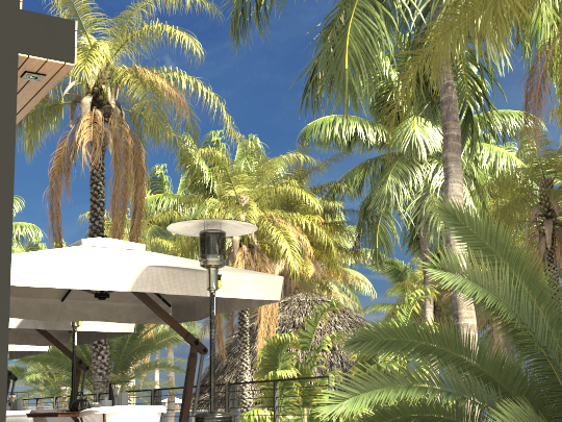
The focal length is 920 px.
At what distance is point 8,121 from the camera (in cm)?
587

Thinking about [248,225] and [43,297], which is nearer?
[248,225]

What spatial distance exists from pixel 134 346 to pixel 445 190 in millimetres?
10079

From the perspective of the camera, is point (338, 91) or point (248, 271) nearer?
point (248, 271)

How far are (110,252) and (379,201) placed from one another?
22.9 metres

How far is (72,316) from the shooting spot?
30.8 feet

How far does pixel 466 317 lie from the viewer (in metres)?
14.7

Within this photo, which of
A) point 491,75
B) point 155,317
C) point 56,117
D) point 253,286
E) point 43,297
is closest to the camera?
point 253,286

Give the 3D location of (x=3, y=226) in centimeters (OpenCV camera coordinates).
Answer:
(-169, 10, 572)

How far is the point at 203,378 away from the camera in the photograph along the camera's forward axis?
26976 millimetres

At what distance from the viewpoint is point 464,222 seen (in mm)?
8127

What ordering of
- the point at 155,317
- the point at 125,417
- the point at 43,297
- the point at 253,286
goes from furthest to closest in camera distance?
the point at 155,317 > the point at 43,297 > the point at 253,286 > the point at 125,417

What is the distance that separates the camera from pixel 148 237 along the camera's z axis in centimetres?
4673

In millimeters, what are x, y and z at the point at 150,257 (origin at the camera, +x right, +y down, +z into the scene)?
(-1111, 402, 7904)

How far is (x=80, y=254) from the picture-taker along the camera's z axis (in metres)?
7.49

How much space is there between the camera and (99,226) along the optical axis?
2207 cm

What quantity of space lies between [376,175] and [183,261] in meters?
27.5

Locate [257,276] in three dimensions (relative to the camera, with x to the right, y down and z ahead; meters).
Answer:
(-0.20, 0.56, 7.81)

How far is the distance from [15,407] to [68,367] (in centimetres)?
1292

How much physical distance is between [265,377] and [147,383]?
9.86m

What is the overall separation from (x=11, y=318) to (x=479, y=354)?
507 centimetres

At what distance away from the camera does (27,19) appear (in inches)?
239

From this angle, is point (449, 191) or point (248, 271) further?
point (449, 191)
